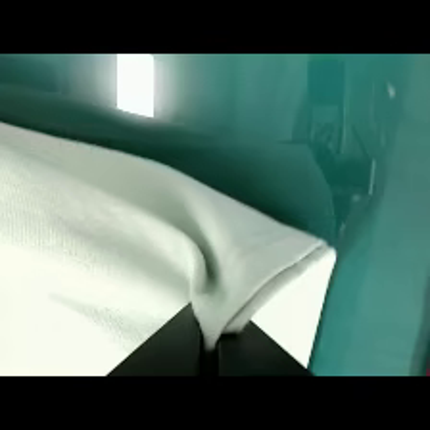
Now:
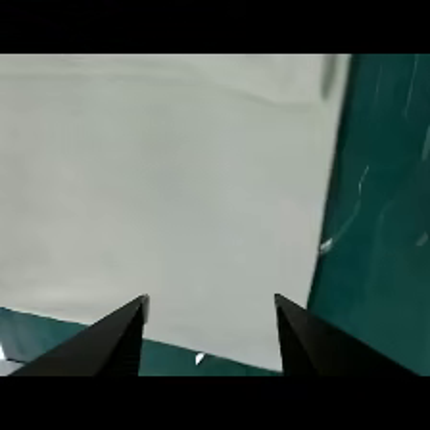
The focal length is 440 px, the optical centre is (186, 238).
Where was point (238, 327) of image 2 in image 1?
out of view
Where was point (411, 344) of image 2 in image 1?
out of view
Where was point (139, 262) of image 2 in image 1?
out of view
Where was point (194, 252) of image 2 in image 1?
out of view
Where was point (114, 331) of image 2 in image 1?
on the gripper
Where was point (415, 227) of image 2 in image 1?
out of view
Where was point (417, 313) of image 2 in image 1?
out of view
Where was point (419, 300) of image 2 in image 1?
out of view
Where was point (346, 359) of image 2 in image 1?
on the gripper
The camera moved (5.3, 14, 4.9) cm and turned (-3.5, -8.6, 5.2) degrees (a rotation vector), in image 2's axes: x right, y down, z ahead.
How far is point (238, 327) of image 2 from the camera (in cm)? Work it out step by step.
Same point in image 1: out of view, so can't triangulate
Estimated depth ≈ 36.0 cm
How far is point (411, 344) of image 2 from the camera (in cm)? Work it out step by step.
Same point in image 1: out of view, so can't triangulate
Estimated depth ≈ 32.1 cm
